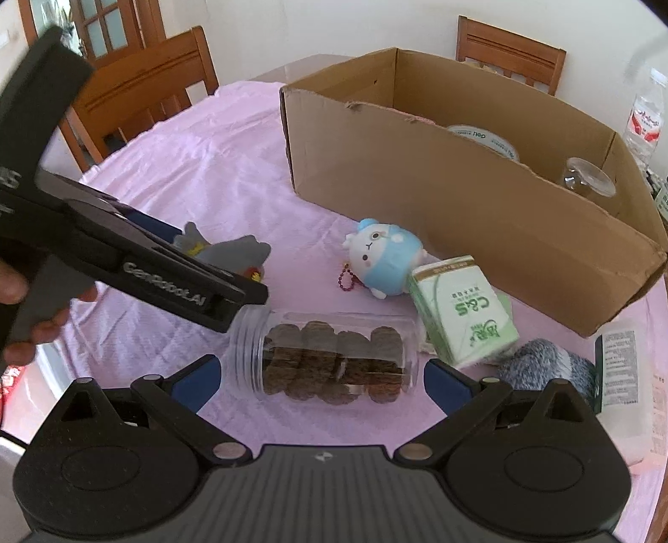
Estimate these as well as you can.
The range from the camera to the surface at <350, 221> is 26 centimetres.
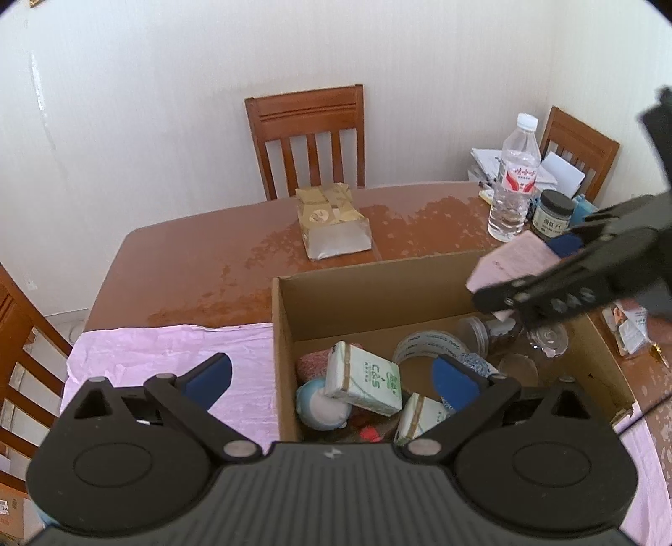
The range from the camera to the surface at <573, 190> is 88 centimetres.
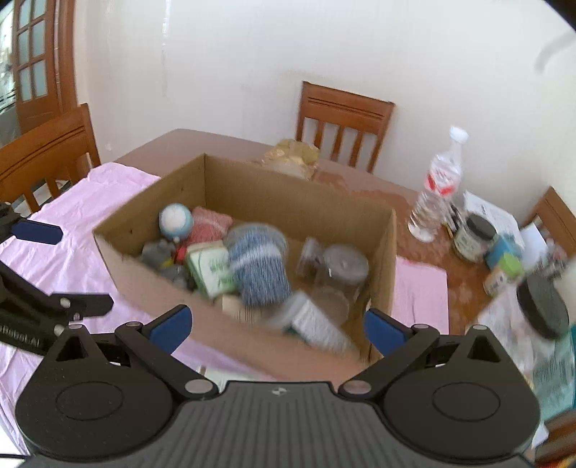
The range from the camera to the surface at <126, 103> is 129 centimetres.
